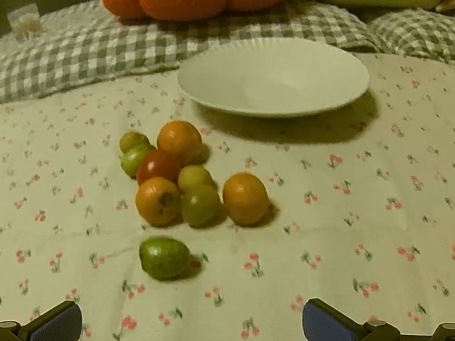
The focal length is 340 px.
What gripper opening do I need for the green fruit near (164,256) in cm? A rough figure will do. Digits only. 3
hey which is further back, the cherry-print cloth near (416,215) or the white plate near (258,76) white plate
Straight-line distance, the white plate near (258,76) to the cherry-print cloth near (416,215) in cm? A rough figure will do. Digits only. 26
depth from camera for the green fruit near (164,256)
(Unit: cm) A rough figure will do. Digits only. 22
